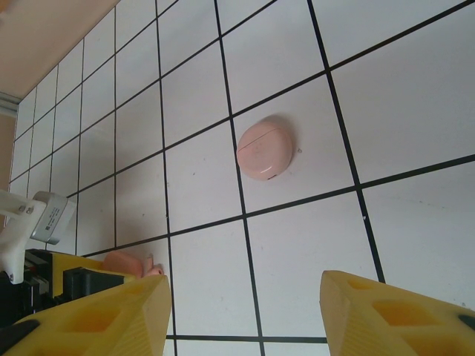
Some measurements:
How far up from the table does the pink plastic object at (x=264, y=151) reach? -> approximately 20 millimetres
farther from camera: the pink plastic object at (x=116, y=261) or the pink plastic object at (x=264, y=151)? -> the pink plastic object at (x=116, y=261)
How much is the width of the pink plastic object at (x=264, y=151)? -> approximately 47 millimetres
